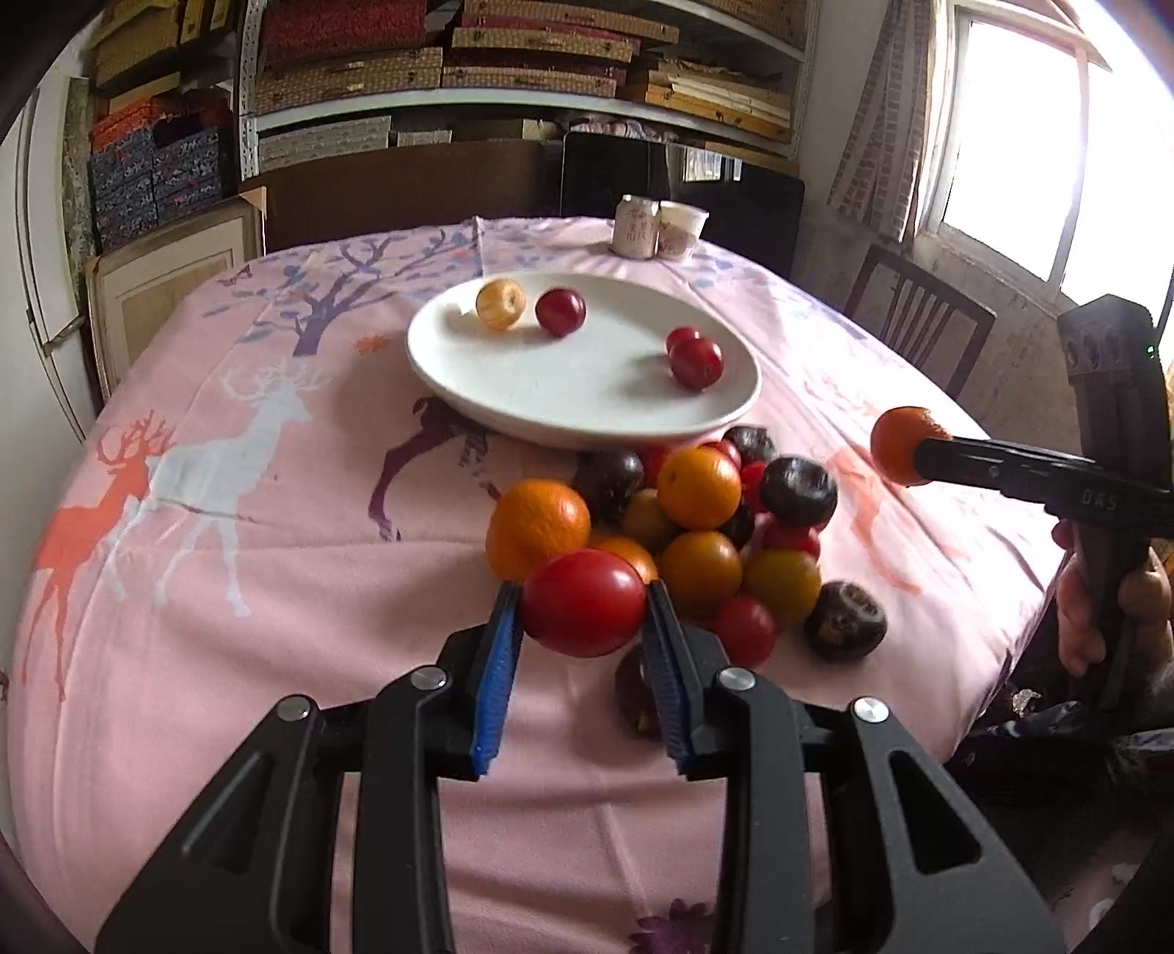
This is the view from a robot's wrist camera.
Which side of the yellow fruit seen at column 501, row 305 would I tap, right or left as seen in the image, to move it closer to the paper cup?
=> left
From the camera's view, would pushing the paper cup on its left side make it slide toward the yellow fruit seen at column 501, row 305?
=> no
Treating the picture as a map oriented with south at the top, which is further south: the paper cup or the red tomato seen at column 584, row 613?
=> the paper cup
